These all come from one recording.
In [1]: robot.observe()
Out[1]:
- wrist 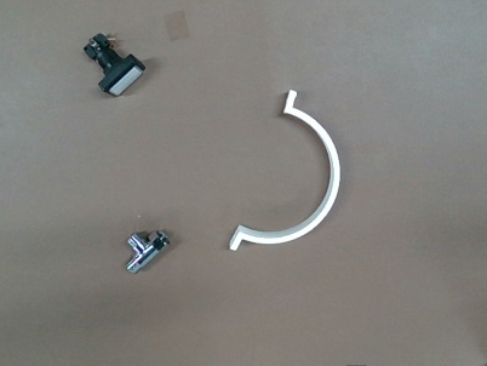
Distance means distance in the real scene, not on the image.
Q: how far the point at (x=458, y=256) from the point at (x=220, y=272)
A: Straight line: 29.0 cm.
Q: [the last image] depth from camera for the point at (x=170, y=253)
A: Around 56.7 cm.
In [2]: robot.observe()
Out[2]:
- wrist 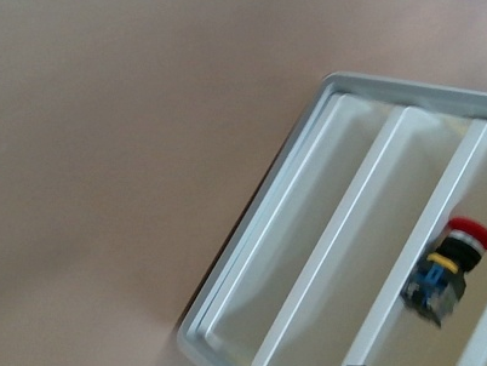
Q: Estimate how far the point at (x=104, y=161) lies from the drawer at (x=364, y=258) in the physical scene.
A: Estimated: 21.4 cm.
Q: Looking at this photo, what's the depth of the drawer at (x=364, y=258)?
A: Roughly 37.8 cm from the viewpoint.
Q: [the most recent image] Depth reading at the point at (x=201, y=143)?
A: About 36.8 cm from the camera.
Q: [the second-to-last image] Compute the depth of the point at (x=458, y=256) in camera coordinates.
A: Roughly 56.6 cm from the viewpoint.
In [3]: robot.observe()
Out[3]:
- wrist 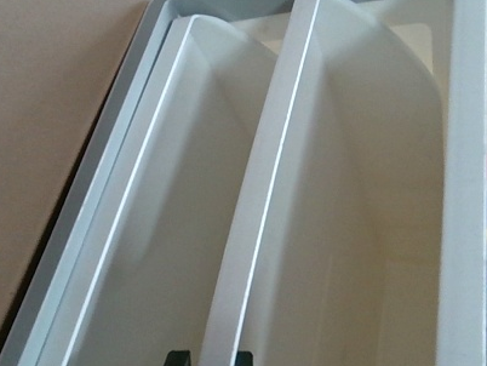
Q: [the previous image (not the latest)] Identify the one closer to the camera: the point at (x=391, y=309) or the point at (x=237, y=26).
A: Looks like the point at (x=391, y=309).
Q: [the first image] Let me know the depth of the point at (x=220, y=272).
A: I'd estimate 56.9 cm.
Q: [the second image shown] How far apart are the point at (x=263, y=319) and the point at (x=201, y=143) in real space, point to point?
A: 15.5 cm
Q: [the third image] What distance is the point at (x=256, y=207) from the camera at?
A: Estimated at 16.9 cm.
